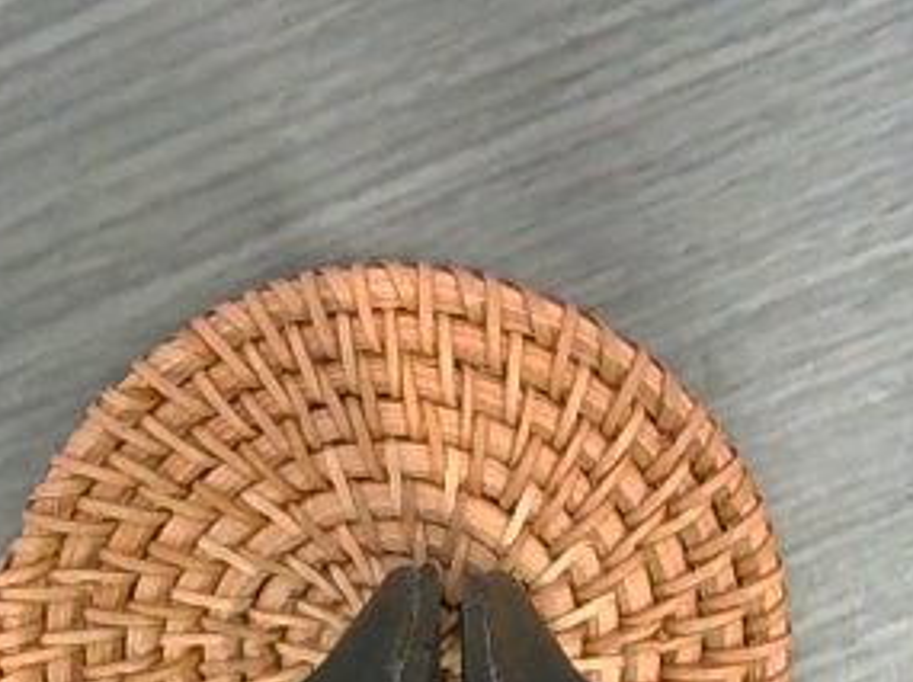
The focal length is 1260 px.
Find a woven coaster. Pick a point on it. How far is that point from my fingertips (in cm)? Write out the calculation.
Where the fingertips would meet: pixel (448, 597), depth ≈ 14.9 cm
Woven coaster: pixel (350, 424), depth ≈ 15.1 cm
Forward = object depth - fingertip depth = 15.1 - 14.9 = 0.2 cm
Right of the fingertips ≈ -1.2 cm
Down from the fingertips ≈ -2.1 cm
Total distance = sqrt(forward^2 + right^2 + down^2) = sqrt(0.2^2 + (-1.2)^2 + (-2.1)^2) = 2.4 cm
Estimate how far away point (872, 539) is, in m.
0.159
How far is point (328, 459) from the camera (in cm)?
15.2
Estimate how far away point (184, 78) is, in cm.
15.1
